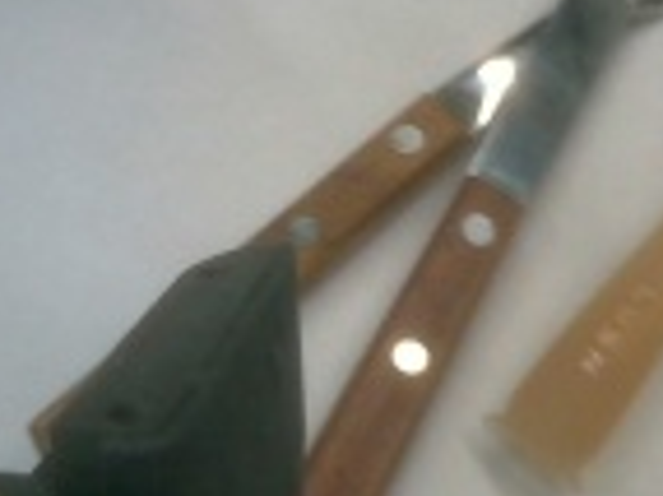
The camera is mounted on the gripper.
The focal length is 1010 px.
Query: Estimate depth: the spot at pixel (275, 71). [centimetres] Digits only.
Result: 22.4
Query: How far back from the lens is the spot at pixel (11, 285)? [centimetres] Digits only.
Result: 21.5
Query: How much farther into the scene does the spot at pixel (359, 108) lie than the spot at pixel (266, 303)? [centimetres] Digits only.
Result: 12.4
Query: Report the point-to-point distance between the spot at pixel (275, 71) and the spot at pixel (345, 414). [centimetres] Digits only.
Result: 8.3
